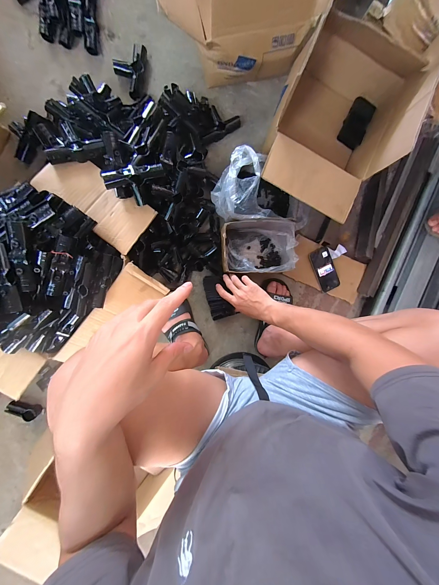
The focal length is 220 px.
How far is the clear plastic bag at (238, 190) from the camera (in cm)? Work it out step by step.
Opposite edges: (243, 144), (243, 220)
True size ≈ 21.4 cm
Size in pixels = 220 − 144 = 76 px
Depth = focal length × true size / size in pixels = 220 × 21.4 / 76 = 61.9 cm
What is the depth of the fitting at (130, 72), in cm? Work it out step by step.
Opposite edges: (134, 44), (134, 100)
True size ≈ 16.3 cm
Size in pixels = 100 − 44 = 56 px
Depth = focal length × true size / size in pixels = 220 × 16.3 / 56 = 64.0 cm
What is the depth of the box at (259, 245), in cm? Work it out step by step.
Opposite edges: (221, 245), (296, 245)
True size ≈ 22.6 cm
Size in pixels = 296 − 221 = 75 px
Depth = focal length × true size / size in pixels = 220 × 22.6 / 75 = 66.3 cm
